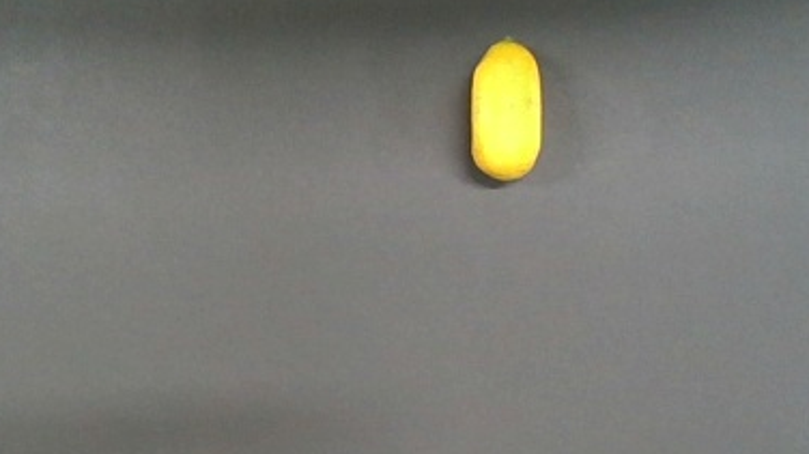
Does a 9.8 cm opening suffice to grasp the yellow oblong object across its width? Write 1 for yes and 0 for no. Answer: 1
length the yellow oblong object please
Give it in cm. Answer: That's around 8.4 cm.
